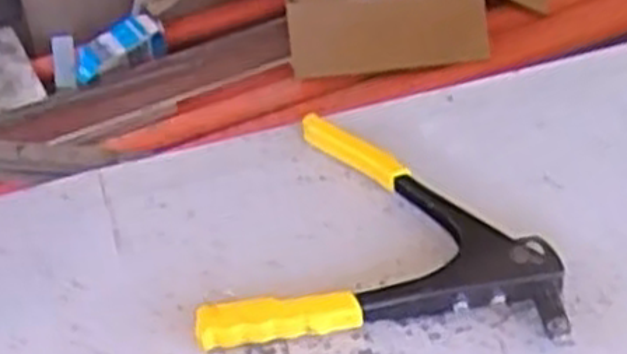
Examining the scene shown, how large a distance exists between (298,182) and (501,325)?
209 mm

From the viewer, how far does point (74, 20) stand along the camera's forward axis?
2.251 m

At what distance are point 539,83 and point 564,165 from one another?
10.0 cm

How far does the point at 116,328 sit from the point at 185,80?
4.103ft

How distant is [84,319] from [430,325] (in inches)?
9.19

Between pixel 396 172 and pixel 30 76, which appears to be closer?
pixel 396 172

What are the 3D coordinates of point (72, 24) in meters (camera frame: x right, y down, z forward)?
(-0.512, -0.328, 2.255)

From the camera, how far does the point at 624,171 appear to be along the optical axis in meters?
0.808

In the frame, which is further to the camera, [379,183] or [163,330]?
[379,183]

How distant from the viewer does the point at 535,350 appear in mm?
675

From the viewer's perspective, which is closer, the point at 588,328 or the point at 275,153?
the point at 588,328

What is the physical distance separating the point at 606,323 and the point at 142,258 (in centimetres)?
33.4

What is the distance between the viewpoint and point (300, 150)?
0.826m

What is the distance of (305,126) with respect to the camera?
32.69 inches

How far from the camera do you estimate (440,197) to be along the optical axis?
29.83 inches

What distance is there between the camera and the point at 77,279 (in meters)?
0.748

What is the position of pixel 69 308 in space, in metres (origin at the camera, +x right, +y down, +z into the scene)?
(-0.165, 0.089, 0.732)

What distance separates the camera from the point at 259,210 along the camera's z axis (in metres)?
0.797

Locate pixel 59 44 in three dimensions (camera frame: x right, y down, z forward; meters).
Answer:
(-0.475, -0.253, 1.996)

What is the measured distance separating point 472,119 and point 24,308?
37.0cm

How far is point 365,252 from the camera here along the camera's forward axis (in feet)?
2.434

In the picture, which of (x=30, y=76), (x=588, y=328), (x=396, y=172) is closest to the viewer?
(x=588, y=328)

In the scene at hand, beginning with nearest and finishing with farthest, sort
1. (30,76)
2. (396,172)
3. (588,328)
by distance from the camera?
1. (588,328)
2. (396,172)
3. (30,76)
